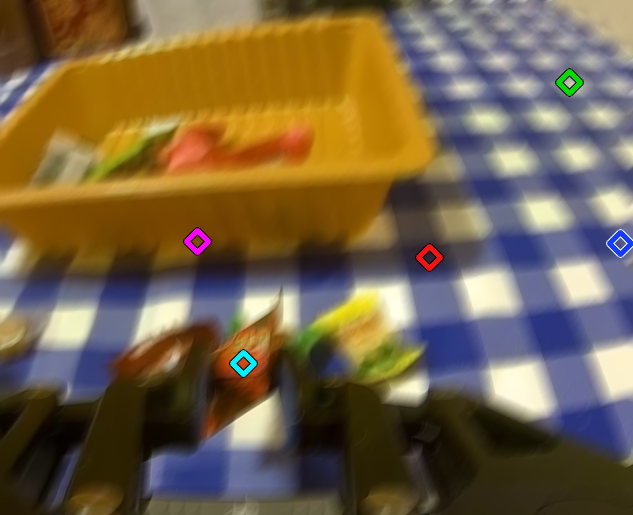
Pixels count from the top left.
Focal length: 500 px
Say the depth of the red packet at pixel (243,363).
13.1 centimeters
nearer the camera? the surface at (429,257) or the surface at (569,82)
The surface at (429,257)
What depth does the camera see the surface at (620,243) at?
25.9 centimeters
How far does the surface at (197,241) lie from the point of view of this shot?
27.9 centimeters
